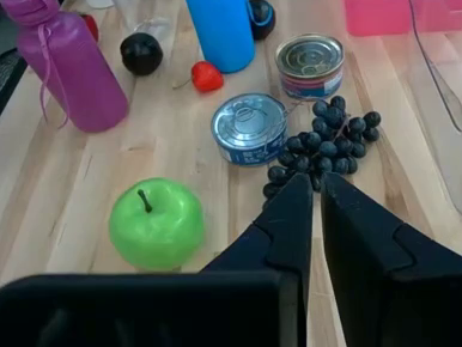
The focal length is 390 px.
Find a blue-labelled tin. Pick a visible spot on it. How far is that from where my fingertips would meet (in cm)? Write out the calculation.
Where the fingertips would meet: pixel (322, 195), depth ≈ 10.9 cm
Blue-labelled tin: pixel (248, 125), depth ≈ 42.8 cm
Forward = object depth - fingertip depth = 42.8 - 10.9 = 31.9 cm
Right of the fingertips ≈ -5.0 cm
Down from the fingertips ≈ -2.3 cm
Total distance = sqrt(forward^2 + right^2 + down^2) = sqrt(31.9^2 + (-5.0)^2 + (-2.3)^2) = 32.4 cm
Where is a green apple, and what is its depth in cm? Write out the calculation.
Pixel: (156, 219)
Edge pixels: (109, 224), (202, 224)
Span in pixels = 202 - 109 = 93 px
Real span ≈ 7.7 cm
Distance from the camera = focal length * real span / span in pixels = 390 * 7.7 / 93 = 32.3 cm
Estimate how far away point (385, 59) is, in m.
0.53
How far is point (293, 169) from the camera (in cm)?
38.3
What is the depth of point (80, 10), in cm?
70.3
